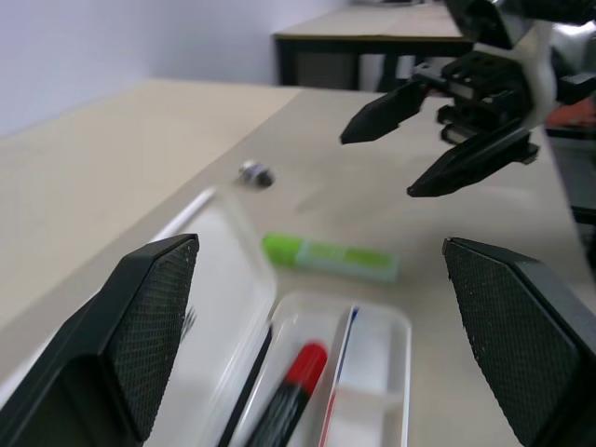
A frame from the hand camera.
<question>What's the camera's distance to the spot at (576, 229)? Write numbers in words.</question>
<answer>Three hundred seven millimetres.</answer>
<question>Please report the distance between the lens and the spot at (473, 92). Write numbers in words.</question>
<answer>Two hundred nineteen millimetres.</answer>
<question>i need the depth for the spot at (197, 324)
Write numbers in words.</question>
<answer>One hundred eighty-six millimetres.</answer>
<question>Work out how far the spot at (555, 345) is from the camera's viewpoint. Write numbers in words.</question>
<answer>Sixty-one millimetres.</answer>
<question>Depth of the spot at (315, 345) minus depth of the spot at (399, 430)? Write numbers in words.</question>
<answer>Thirty-eight millimetres.</answer>
<question>depth of the spot at (249, 233)
Write numbers in words.</question>
<answer>Two hundred twenty-eight millimetres.</answer>
